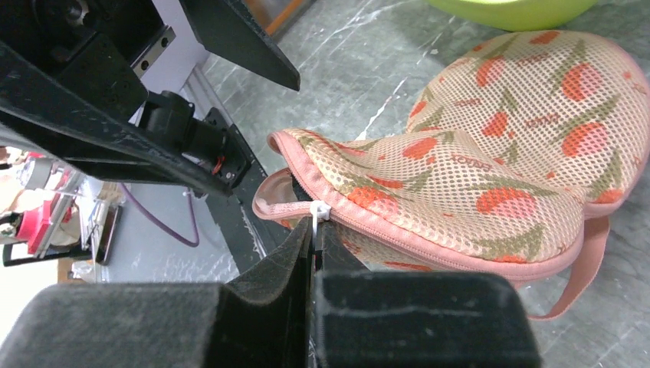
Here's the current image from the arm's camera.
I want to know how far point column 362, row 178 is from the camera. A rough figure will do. 144 mm
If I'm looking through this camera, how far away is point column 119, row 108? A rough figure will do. 185 mm
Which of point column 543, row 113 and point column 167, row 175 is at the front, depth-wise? point column 167, row 175
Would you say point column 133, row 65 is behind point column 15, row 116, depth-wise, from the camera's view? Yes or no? yes
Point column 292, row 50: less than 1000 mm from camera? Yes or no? yes
